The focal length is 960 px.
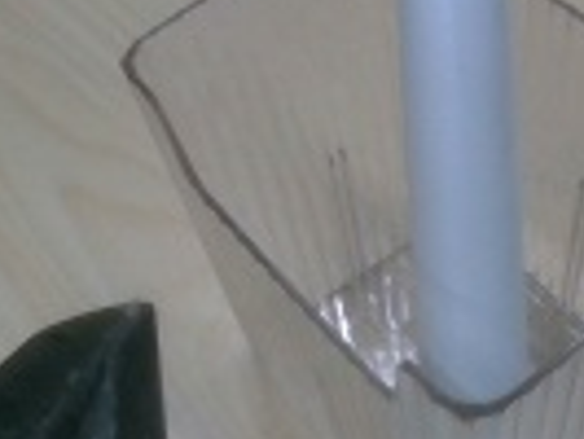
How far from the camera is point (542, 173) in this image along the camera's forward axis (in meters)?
0.24

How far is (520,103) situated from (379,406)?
0.10m

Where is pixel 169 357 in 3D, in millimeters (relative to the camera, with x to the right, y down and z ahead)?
(-34, 40, 276)

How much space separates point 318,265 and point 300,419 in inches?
1.66

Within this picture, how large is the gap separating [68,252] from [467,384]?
162mm

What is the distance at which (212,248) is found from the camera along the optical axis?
21.5 cm

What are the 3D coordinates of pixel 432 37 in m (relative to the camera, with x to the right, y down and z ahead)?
(0.028, -0.036, 0.189)

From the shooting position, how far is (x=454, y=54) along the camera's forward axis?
18.6cm

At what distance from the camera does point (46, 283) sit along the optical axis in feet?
0.98

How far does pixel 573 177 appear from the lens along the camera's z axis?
23.2 cm

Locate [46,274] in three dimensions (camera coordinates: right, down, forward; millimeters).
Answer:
(-73, 17, 302)

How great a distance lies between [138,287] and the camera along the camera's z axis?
11.54 inches

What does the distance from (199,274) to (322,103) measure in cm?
8.2

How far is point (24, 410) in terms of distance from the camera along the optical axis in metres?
0.08

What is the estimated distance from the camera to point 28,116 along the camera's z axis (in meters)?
0.35

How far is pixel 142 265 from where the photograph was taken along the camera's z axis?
299 mm

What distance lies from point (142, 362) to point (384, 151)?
166mm
